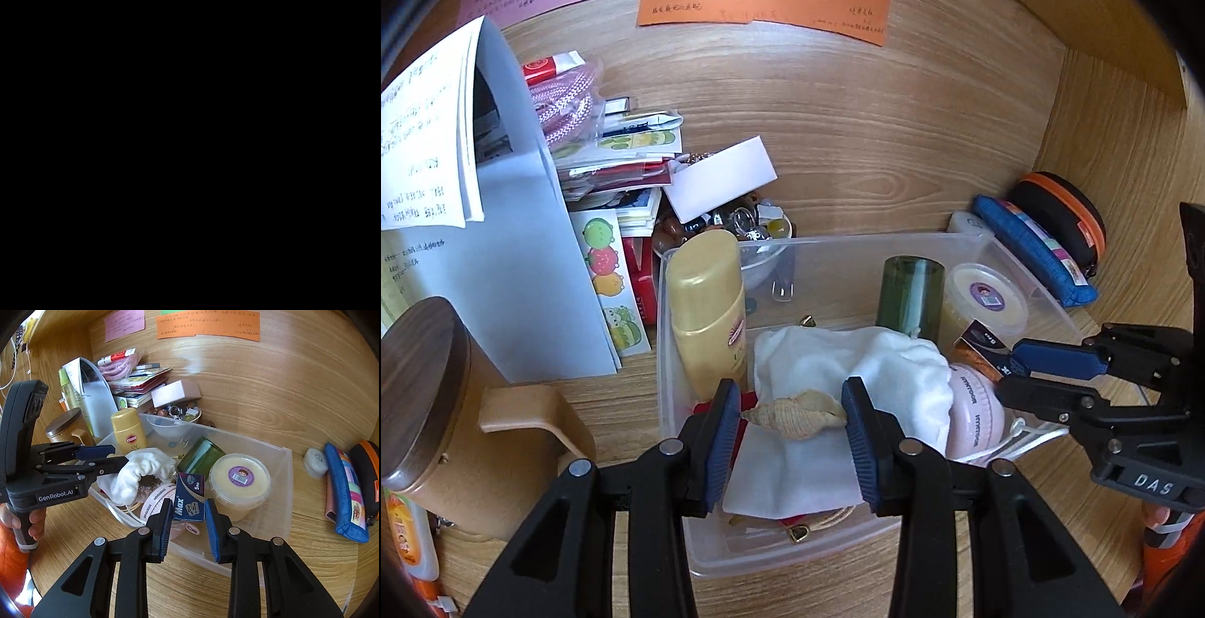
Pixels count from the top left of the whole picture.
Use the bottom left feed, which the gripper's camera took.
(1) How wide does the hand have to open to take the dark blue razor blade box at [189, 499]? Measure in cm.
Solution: around 2.6 centimetres
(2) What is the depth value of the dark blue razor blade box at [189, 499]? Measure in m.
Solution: around 0.125 metres
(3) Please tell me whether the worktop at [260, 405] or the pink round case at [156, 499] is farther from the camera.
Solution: the worktop
